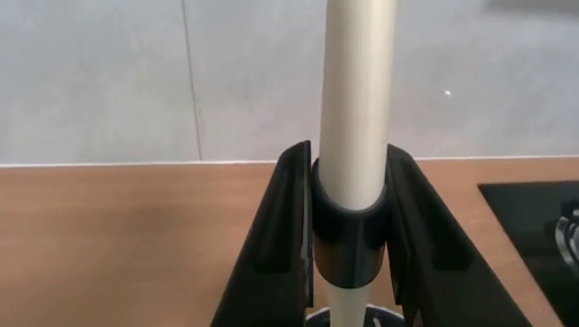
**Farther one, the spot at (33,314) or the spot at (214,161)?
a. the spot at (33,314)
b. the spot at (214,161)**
b

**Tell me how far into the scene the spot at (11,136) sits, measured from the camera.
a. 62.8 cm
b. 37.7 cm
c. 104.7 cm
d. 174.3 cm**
a

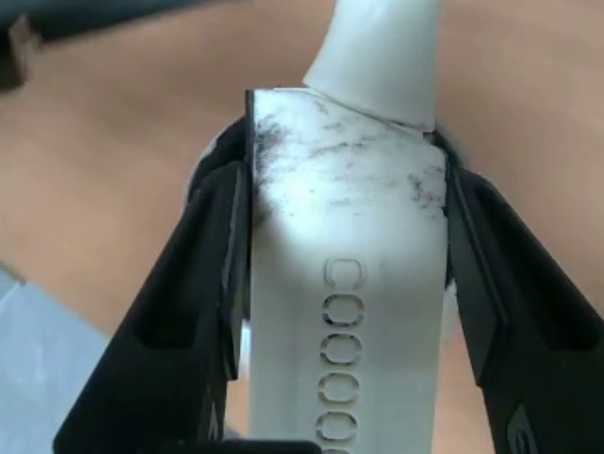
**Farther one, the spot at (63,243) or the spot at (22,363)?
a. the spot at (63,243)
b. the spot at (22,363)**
b

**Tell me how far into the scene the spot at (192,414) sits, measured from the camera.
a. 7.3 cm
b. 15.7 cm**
a

